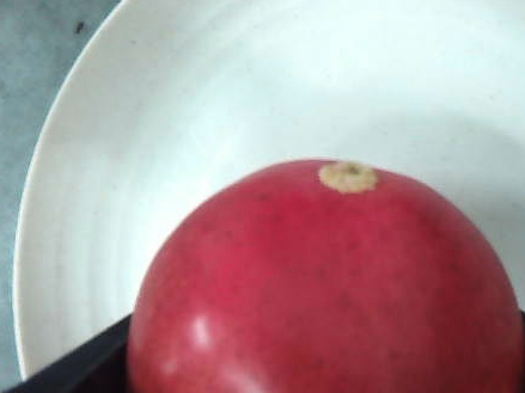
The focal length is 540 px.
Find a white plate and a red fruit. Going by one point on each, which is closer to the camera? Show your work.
White plate: at (493, 54), depth ≈ 14.3 cm
Red fruit: at (325, 330), depth ≈ 7.3 cm
Comparison: 7.3 < 14.3
Closer to the camera: red fruit
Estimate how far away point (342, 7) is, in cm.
15.5
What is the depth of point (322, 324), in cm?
7.3
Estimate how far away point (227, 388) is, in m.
0.073
